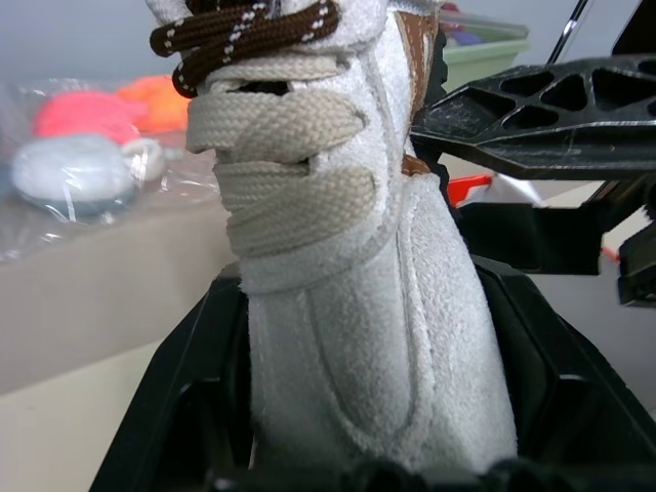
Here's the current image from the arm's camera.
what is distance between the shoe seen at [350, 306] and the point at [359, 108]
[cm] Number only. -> 3.0
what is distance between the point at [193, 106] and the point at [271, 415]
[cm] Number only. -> 5.0
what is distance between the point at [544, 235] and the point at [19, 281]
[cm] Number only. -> 31.3
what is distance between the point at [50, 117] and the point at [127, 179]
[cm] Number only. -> 11.7
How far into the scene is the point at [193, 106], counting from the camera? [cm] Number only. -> 6.3
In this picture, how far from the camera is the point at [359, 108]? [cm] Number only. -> 6.0
